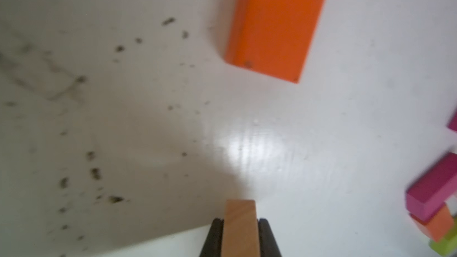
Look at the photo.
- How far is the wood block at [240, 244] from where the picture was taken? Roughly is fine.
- 0.07 m
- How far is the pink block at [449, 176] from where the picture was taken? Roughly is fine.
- 0.16 m
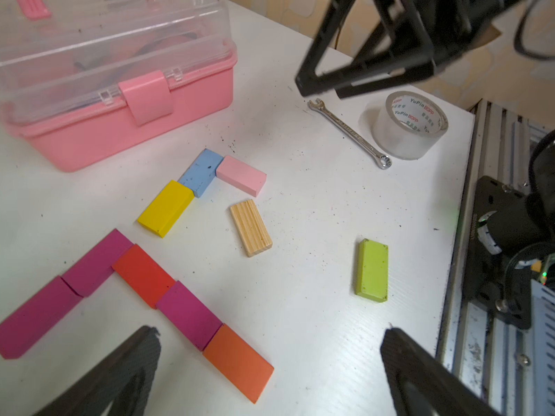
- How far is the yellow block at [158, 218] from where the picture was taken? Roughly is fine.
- 0.26 m
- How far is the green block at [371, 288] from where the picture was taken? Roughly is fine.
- 0.25 m
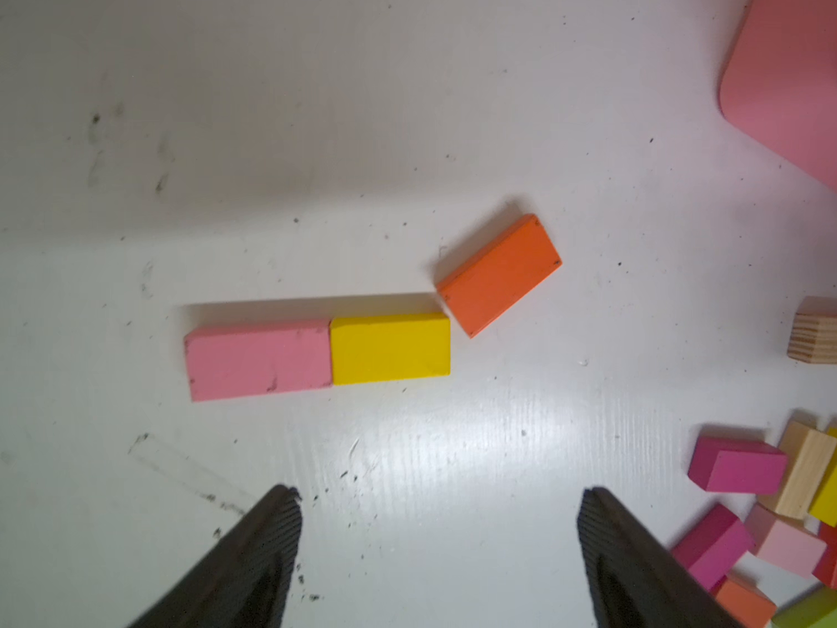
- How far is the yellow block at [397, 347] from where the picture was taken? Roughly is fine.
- 0.18 m
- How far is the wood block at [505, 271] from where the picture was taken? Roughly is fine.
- 0.18 m
